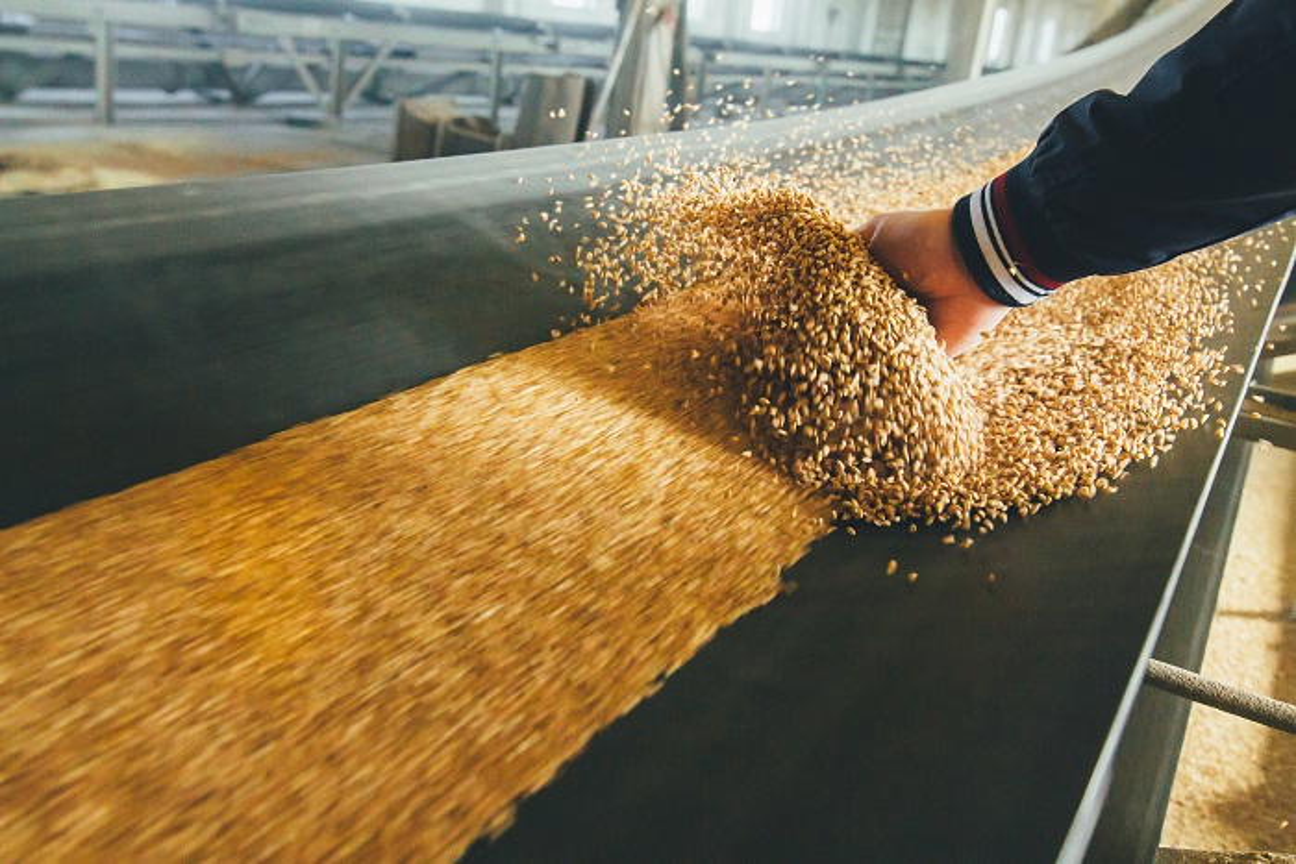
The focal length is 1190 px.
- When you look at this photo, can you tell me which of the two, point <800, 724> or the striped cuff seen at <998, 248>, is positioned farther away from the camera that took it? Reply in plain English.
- The striped cuff seen at <998, 248> lies farther out.
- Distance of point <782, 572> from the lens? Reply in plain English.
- Its depth is about 65.6 centimetres.
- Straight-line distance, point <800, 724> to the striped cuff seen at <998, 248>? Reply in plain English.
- About 35.7 centimetres, straight-line.
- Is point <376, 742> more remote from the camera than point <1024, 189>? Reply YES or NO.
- NO
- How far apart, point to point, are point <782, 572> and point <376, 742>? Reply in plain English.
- Just about 24.1 centimetres.
